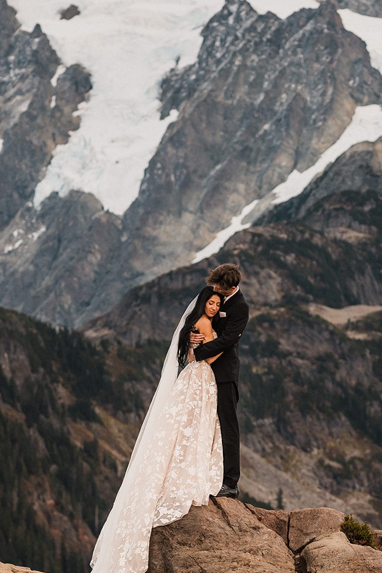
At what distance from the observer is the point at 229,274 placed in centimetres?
2746

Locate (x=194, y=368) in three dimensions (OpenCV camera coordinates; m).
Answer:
(0.07, 1.65, 27.42)

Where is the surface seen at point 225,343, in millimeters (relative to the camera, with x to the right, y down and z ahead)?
(678, 1135, 27076)

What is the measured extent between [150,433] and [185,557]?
8.47 ft

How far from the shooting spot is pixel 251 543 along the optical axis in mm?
27181

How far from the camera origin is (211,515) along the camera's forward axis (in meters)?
26.9

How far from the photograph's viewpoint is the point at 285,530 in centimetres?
2899

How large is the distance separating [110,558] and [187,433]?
2850 mm

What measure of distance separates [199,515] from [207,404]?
87.2 inches

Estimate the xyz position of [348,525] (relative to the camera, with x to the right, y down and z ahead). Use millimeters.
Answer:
(3359, 5100, 29190)

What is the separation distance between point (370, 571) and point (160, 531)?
4168mm

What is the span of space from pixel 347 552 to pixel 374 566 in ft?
1.99

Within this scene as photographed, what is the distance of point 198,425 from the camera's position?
27183 millimetres

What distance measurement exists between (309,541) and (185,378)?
436 centimetres

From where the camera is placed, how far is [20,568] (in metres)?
26.9

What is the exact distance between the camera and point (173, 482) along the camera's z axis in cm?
2696

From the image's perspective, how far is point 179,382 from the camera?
90.4 feet

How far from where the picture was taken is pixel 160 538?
26600 millimetres
